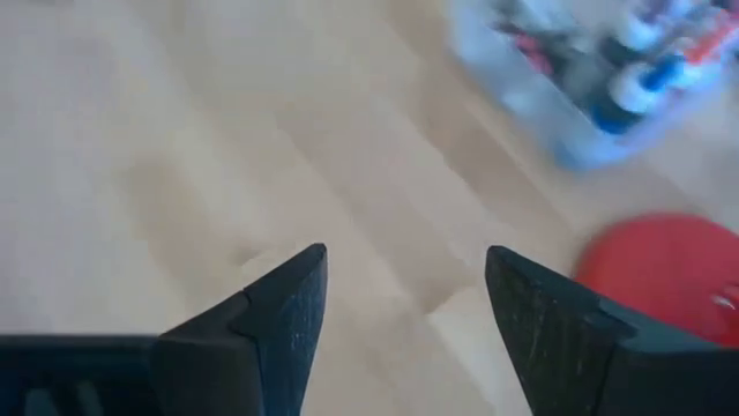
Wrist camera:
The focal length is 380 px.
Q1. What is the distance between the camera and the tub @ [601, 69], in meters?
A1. 0.249 m

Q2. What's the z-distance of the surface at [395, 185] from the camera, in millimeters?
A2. 307 mm

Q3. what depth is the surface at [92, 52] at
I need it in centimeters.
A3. 34.1 cm

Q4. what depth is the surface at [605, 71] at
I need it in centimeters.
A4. 24.6 cm

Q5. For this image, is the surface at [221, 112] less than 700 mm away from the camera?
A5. yes

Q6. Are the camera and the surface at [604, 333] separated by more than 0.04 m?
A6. yes

